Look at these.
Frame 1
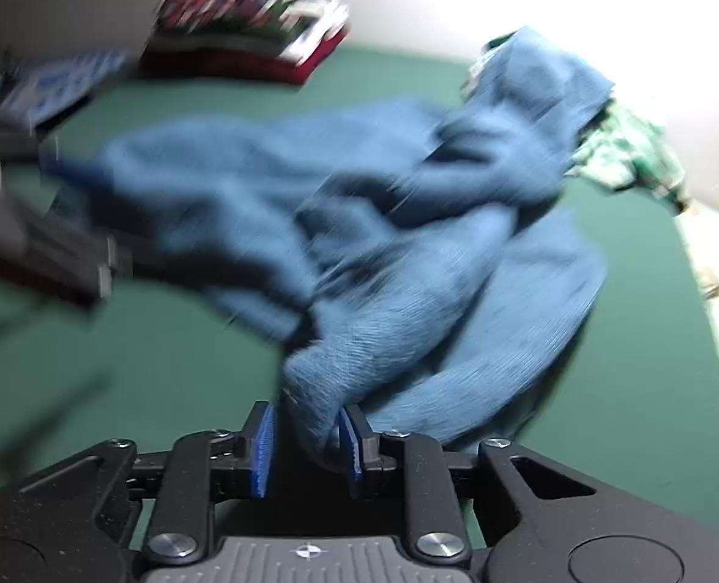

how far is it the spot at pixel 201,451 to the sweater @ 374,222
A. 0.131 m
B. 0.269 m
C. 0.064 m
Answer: B
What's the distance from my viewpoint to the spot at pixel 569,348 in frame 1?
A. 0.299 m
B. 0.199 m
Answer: A
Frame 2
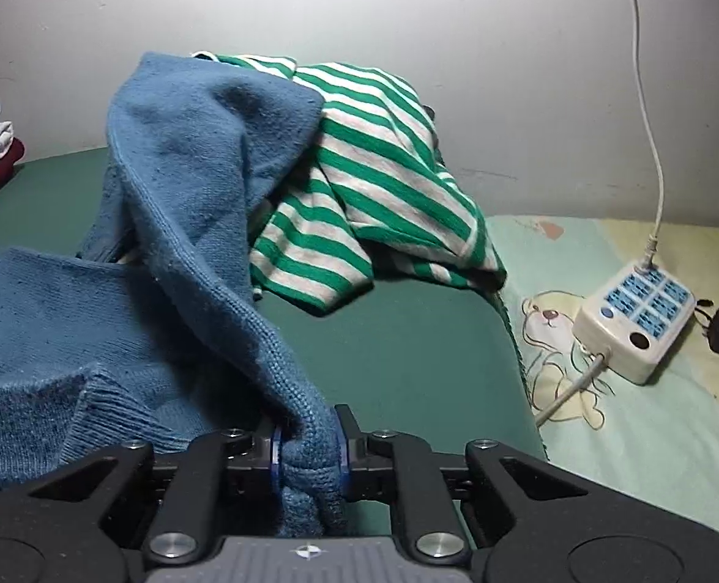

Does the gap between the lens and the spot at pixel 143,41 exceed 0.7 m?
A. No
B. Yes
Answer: A
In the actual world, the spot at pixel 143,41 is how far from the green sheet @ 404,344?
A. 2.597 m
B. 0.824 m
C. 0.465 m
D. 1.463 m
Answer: C
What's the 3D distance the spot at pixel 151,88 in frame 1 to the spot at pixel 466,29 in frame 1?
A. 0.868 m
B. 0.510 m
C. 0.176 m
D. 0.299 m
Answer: B
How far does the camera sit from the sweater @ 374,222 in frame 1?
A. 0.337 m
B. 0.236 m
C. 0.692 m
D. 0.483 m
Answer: A
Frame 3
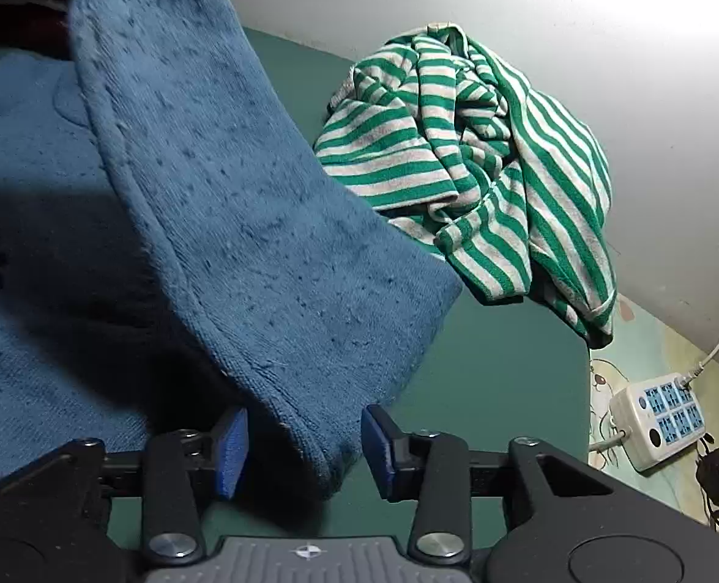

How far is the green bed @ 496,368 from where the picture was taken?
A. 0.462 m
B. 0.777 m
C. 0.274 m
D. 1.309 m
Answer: C
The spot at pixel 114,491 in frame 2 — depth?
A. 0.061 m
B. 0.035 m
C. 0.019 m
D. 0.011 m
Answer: A
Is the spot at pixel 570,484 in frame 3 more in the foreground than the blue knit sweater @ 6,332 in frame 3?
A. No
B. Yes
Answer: B
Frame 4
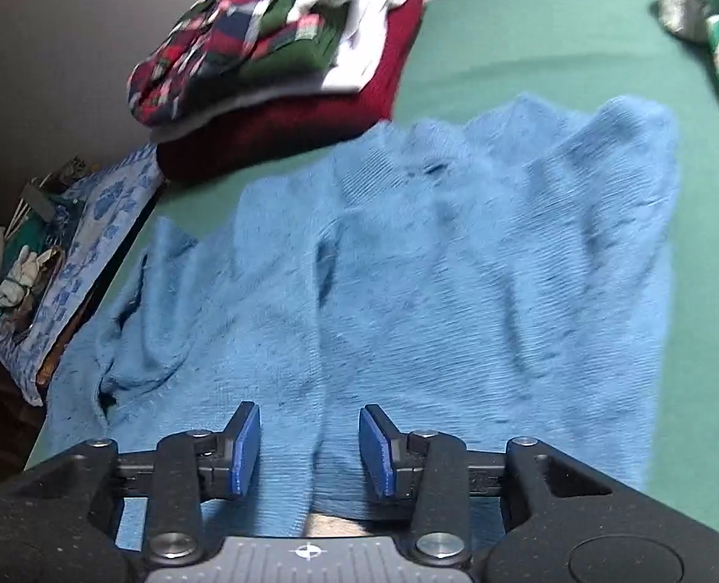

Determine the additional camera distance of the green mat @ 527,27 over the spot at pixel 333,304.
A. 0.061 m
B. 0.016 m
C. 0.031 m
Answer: A
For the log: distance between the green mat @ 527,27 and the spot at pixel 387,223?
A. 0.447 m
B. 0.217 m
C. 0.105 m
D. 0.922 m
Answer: B
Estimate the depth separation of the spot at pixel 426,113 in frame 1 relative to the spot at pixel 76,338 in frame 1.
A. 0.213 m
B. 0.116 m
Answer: A
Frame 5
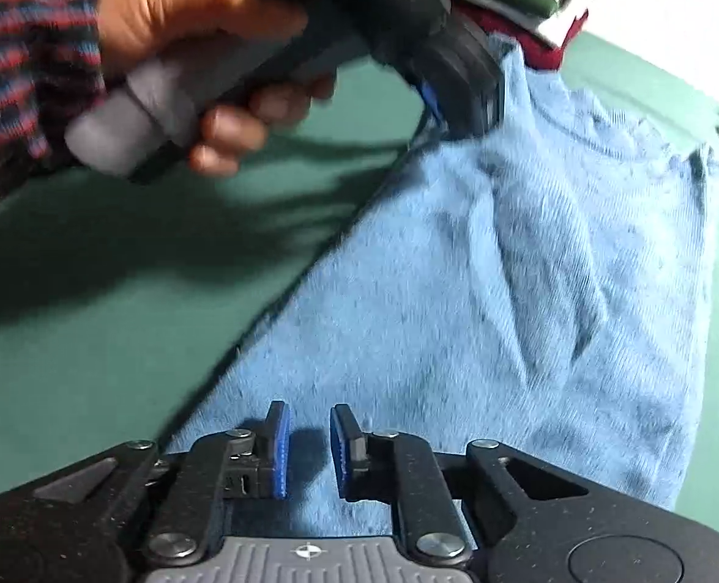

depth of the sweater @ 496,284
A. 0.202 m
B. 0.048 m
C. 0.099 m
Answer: A
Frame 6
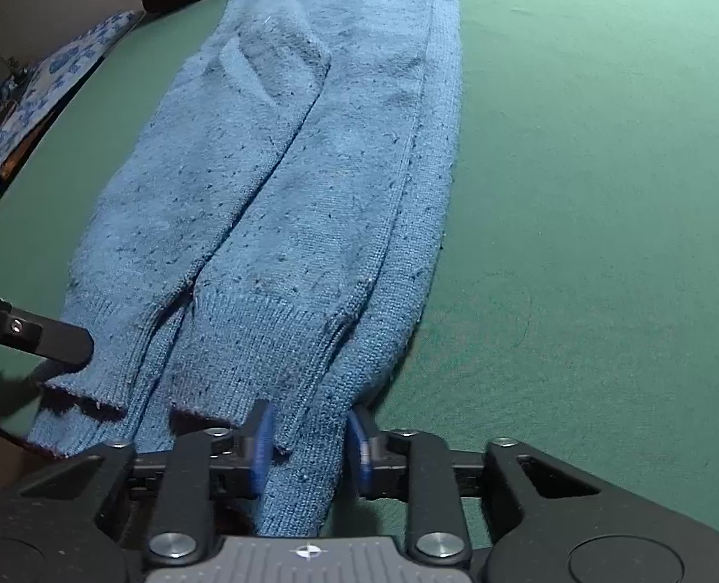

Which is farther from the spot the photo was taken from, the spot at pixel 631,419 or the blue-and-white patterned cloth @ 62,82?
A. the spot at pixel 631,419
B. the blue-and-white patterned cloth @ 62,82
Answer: B
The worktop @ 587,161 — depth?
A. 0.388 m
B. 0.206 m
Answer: B
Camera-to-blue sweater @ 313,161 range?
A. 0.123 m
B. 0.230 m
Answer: B
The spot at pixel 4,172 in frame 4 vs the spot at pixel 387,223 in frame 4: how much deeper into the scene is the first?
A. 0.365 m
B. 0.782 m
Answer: B
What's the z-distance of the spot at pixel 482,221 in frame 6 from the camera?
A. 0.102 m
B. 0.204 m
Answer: B
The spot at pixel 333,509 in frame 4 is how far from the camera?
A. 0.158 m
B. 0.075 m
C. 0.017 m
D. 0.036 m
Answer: A
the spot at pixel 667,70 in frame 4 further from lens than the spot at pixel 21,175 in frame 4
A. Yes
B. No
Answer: B
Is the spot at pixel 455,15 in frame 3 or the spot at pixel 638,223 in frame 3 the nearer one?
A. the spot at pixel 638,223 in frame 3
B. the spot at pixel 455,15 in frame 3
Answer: B
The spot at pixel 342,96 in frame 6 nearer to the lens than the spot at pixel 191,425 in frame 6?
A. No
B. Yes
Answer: A
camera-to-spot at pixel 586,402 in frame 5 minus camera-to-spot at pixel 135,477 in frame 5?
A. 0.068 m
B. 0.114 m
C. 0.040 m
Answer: B
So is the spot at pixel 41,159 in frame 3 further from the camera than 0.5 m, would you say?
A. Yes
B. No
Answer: B
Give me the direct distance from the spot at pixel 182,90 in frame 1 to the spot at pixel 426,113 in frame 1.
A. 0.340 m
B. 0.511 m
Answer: A
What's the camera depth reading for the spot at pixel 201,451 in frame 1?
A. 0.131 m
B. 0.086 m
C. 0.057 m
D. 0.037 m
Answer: B
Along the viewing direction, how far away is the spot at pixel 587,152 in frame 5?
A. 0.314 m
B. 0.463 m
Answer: A
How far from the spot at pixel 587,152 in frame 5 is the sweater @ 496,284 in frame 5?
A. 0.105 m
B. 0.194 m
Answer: B
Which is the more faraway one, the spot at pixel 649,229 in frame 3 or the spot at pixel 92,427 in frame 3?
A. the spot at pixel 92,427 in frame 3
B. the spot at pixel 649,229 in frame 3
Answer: B
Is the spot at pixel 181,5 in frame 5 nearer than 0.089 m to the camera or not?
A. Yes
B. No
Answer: B
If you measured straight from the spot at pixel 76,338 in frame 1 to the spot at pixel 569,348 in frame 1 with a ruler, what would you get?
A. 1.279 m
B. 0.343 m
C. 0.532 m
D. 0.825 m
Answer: B
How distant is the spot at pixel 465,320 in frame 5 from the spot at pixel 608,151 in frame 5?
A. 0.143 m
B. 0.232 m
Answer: B
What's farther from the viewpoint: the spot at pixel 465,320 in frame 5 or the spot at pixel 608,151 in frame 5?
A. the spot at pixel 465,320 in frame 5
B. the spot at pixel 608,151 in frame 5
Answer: B
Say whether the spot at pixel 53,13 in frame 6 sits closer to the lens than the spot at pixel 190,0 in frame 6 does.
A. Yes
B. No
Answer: B
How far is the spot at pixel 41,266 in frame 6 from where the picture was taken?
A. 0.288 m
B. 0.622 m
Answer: A
